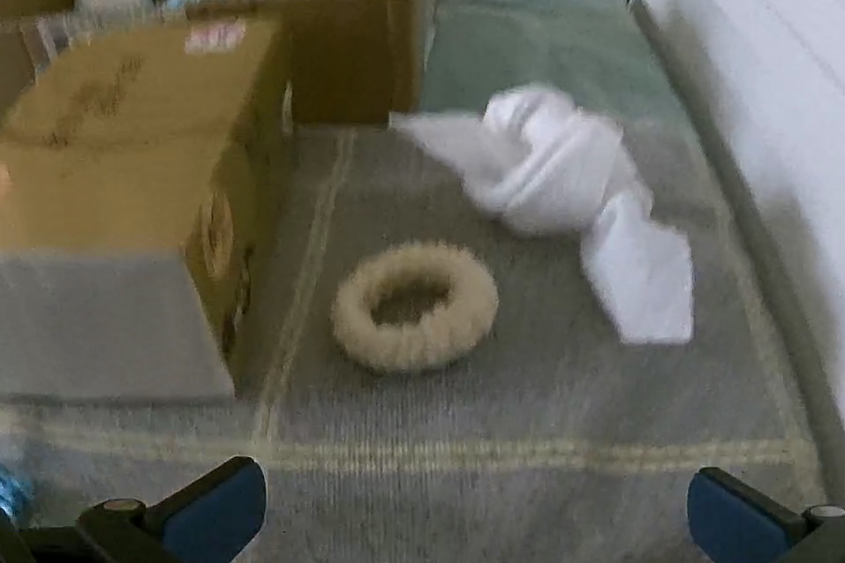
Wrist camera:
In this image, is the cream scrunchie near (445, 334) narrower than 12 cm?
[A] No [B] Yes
B
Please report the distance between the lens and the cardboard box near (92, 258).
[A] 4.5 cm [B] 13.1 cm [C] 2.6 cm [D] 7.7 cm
B
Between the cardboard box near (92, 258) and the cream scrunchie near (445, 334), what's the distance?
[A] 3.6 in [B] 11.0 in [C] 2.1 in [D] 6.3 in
A
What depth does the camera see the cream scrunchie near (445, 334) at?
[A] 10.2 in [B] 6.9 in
B
